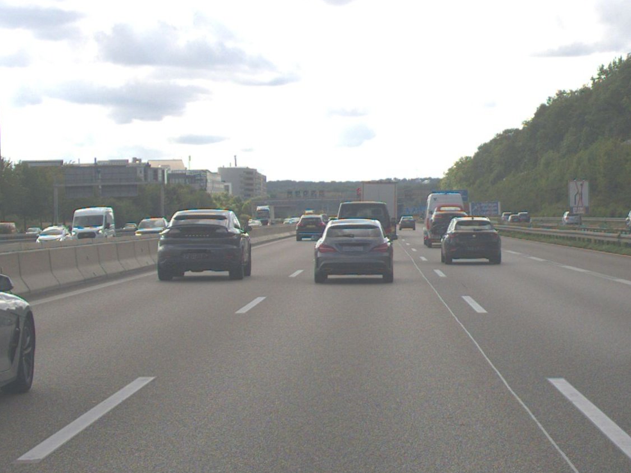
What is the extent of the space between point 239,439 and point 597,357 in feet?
24.9

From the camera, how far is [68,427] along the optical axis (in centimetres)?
1376

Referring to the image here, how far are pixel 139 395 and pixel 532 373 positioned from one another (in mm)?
4060

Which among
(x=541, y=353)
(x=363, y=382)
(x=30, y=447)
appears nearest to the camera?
(x=30, y=447)

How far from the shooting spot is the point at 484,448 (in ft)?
40.8

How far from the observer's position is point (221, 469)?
11621 millimetres

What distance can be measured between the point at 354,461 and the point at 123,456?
1.46 metres

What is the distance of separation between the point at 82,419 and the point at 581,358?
6.94m

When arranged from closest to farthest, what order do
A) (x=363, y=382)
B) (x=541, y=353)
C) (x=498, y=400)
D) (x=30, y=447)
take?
(x=30, y=447) → (x=498, y=400) → (x=363, y=382) → (x=541, y=353)

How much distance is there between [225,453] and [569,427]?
266 centimetres

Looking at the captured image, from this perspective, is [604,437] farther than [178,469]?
Yes

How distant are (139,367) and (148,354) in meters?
1.77

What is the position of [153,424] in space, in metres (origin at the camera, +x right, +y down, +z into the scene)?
(-1.17, 1.35, 13.93)

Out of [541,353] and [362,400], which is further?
[541,353]

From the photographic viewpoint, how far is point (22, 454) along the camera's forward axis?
12.1m

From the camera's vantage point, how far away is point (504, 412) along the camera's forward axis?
1430 centimetres

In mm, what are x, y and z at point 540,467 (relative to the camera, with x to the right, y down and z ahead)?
(1355, 1382, 11528)

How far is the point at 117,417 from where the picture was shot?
47.3 feet

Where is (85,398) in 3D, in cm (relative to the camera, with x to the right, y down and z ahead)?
(-190, 132, 1597)

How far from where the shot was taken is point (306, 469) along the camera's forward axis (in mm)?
11474

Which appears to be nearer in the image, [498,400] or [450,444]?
[450,444]

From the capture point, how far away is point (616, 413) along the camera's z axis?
47.0ft

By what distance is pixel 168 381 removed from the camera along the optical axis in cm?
1734
